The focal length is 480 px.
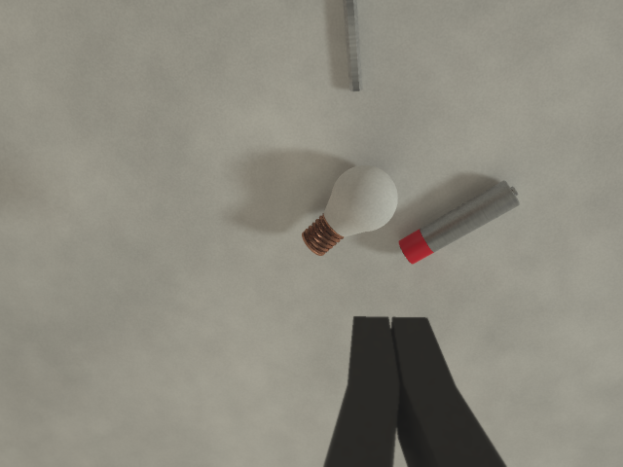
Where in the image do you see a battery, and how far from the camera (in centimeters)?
(459,222), 17.2 centimeters

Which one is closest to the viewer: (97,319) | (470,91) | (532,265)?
(470,91)

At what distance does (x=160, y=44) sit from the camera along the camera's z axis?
6.37 inches

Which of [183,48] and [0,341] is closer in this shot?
[183,48]

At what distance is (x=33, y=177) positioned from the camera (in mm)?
187

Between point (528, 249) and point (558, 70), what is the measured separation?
0.217 ft

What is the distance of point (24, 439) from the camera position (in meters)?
0.256

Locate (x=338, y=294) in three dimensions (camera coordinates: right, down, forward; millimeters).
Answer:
(11, 25, 201)

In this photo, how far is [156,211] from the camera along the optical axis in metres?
0.190

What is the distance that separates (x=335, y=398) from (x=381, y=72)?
0.148 metres

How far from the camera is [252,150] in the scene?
0.577ft

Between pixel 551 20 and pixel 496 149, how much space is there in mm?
43

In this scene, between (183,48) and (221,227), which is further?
(221,227)

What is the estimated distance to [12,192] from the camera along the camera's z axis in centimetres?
19.1

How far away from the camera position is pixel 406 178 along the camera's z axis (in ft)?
0.578

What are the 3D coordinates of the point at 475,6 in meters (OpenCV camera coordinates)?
(0.051, -0.071, 0.150)

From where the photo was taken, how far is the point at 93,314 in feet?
0.706

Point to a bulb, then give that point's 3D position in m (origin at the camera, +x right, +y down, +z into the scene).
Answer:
(353, 207), at (0.014, -0.009, 0.159)
